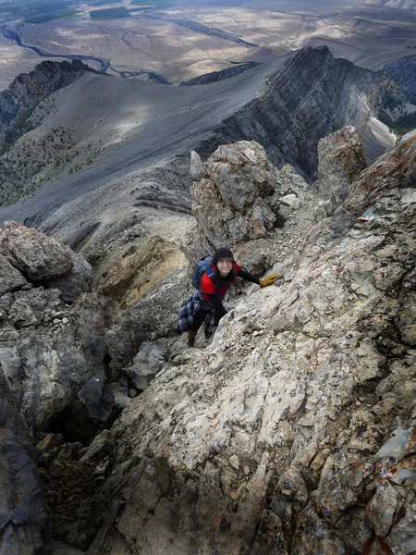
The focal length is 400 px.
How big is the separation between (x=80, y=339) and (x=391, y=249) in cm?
648

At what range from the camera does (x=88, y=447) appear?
7098 millimetres

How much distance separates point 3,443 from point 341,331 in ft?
14.4

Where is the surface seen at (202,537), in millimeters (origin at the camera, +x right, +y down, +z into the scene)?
(-54, 2762, 4230)

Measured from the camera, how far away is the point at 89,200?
29188 mm

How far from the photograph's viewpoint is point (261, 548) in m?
3.82

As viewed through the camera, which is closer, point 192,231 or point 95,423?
point 95,423

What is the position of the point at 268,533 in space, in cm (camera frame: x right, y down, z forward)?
(58, 246, 384)

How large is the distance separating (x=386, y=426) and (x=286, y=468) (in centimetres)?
110

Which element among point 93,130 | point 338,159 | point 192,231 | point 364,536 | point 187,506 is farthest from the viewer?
point 93,130

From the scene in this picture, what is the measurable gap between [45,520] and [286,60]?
64.6 m

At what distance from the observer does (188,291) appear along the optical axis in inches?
493

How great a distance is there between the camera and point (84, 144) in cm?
5247

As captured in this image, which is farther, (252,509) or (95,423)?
(95,423)

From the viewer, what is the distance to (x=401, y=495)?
3.08 m

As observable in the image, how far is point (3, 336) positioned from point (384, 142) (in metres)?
78.9

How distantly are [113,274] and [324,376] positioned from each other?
12.7 metres

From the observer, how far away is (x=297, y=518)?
147 inches

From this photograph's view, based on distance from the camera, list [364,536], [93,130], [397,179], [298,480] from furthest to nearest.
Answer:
[93,130] > [397,179] > [298,480] > [364,536]

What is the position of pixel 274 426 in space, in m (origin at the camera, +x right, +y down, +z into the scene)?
(0.74, 1.67, 4.45)

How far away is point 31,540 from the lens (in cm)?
441

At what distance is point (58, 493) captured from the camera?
6.21 m

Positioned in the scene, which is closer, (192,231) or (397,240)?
(397,240)
